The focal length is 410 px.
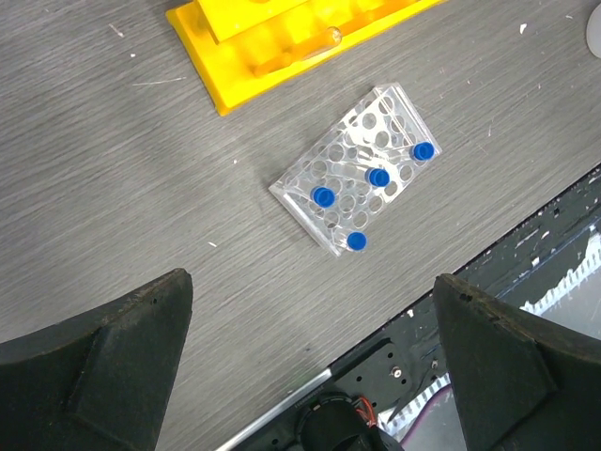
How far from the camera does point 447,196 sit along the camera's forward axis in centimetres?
40.7

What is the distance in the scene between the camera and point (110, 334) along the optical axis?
9.2cm

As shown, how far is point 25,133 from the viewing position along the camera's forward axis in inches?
10.90

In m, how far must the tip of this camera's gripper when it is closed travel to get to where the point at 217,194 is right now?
0.198

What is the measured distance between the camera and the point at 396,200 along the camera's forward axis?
38.7cm

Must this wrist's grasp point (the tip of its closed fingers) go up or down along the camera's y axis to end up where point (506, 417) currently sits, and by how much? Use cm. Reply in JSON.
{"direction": "down", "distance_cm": 2.5}

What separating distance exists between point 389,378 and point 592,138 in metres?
0.366

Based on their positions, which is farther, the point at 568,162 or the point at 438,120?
the point at 568,162

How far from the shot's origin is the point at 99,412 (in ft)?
0.288

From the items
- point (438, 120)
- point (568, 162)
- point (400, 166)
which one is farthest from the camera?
point (568, 162)

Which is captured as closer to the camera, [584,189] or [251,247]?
[251,247]

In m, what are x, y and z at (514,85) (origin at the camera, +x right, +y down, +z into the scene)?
(0.219, -0.143, 0.406)

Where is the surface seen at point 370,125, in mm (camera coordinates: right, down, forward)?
(56, -80, 325)

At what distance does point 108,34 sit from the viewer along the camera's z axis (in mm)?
280

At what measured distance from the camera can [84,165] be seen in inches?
11.52

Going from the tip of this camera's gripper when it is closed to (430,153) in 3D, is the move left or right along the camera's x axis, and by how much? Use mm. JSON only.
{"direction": "right", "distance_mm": 86}

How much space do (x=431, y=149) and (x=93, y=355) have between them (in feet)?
0.808

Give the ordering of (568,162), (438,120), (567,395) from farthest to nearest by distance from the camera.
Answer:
1. (568,162)
2. (438,120)
3. (567,395)

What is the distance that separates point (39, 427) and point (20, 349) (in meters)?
0.016

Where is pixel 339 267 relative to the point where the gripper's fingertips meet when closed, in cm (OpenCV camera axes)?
(3.3, 2.1, 23.2)

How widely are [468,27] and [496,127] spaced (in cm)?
10.2

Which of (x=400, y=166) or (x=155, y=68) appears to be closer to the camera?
(x=155, y=68)

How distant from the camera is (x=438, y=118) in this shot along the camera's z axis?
0.383m

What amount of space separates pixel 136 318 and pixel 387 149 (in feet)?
0.884

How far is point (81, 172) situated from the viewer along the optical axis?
293 millimetres

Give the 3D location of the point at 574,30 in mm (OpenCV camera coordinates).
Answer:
(292, -208, 417)

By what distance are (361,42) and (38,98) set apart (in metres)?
0.244
